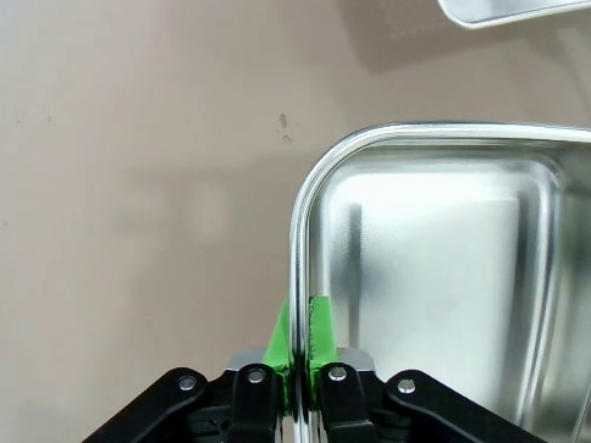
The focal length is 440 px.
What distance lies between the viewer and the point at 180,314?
1.071ft

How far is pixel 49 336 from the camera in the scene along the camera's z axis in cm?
32.5

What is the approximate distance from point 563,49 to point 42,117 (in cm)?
44.9

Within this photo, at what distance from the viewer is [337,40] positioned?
31.9 cm

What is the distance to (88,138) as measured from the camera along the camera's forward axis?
0.319 meters

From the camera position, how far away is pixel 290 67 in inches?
12.58

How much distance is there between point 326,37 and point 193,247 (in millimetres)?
188

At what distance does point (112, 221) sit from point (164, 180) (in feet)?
0.172

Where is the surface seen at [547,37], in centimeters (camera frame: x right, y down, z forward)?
(21.8, -16.1, 31.9)

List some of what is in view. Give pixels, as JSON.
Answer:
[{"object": "empty container", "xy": [464, 275]}]

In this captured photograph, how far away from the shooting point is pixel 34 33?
1.026ft

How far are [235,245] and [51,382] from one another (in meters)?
0.206

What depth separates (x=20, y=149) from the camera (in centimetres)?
31.7

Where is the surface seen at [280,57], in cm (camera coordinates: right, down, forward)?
(-1.3, -12.3, 31.9)

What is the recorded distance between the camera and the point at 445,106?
0.322m
